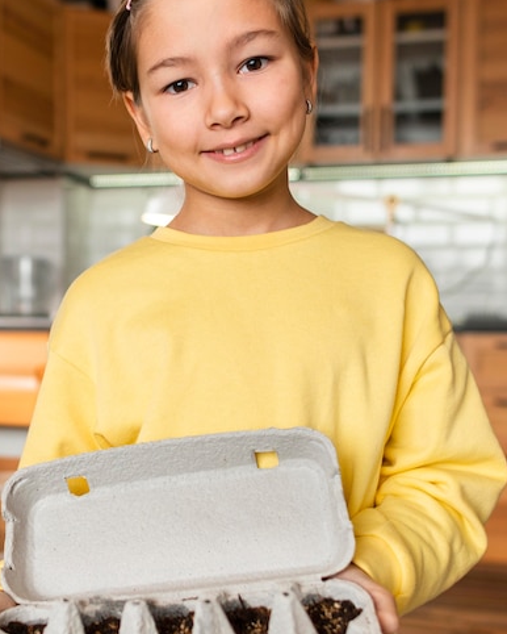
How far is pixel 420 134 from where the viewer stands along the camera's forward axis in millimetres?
4131

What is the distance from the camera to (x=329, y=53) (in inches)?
165

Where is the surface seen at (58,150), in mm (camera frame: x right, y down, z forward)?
(-974, -828, 4303)

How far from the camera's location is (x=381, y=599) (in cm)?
64

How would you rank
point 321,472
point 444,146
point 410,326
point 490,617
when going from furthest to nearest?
point 444,146, point 490,617, point 410,326, point 321,472

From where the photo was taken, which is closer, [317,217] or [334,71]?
[317,217]

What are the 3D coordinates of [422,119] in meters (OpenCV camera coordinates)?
(0.80, -0.93, 4.13)

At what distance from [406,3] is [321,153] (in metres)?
0.78

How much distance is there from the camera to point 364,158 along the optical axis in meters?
4.19

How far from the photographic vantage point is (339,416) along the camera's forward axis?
0.83 m

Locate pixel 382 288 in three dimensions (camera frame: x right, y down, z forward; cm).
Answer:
(13, -3, 87)

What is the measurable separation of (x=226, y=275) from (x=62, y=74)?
379cm

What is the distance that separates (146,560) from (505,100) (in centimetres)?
365

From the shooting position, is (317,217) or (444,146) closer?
(317,217)

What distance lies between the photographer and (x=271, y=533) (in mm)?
741

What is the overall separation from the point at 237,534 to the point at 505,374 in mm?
2834

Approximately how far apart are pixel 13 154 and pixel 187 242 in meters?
3.29

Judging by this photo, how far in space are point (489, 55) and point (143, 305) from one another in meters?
3.54

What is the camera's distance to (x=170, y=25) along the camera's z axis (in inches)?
32.4

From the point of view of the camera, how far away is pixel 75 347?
0.87m

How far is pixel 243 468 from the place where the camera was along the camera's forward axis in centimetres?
74

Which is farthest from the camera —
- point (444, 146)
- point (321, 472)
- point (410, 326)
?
point (444, 146)

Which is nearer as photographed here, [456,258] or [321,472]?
[321,472]
